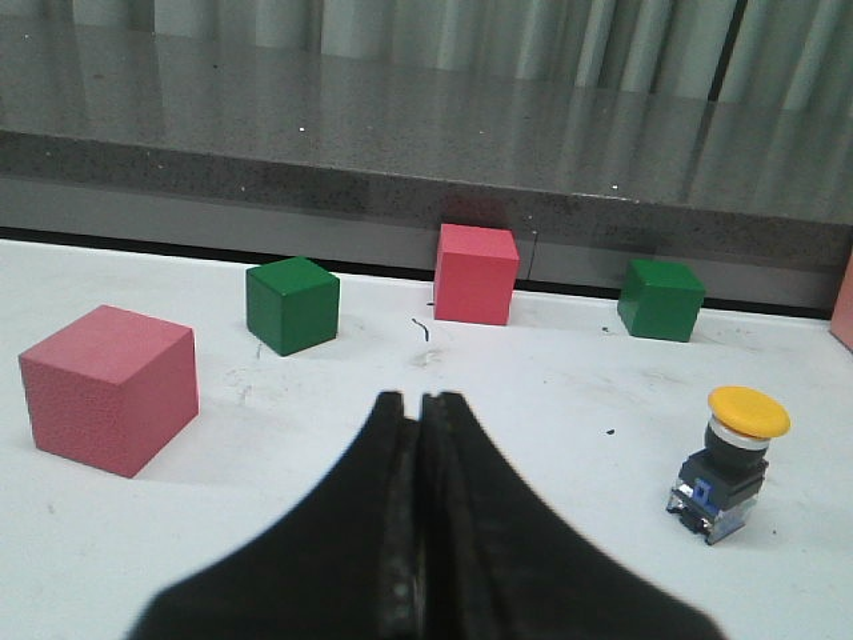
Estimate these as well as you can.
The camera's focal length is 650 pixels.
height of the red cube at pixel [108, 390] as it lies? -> Approximately 61 millimeters
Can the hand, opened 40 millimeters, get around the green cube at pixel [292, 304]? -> No
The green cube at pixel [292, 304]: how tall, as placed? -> Approximately 49 millimeters
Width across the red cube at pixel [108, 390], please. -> Approximately 94 millimeters
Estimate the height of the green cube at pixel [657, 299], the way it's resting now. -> Approximately 50 millimeters
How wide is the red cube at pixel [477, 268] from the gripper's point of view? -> Approximately 61 millimeters
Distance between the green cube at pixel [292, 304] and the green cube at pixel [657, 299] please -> Approximately 285 millimeters
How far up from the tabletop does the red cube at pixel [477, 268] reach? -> Approximately 61 millimeters
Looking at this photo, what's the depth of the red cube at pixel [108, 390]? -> Approximately 316 millimeters
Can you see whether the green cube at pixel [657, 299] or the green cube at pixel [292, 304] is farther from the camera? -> The green cube at pixel [657, 299]
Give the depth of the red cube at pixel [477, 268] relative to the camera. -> Approximately 505 millimeters
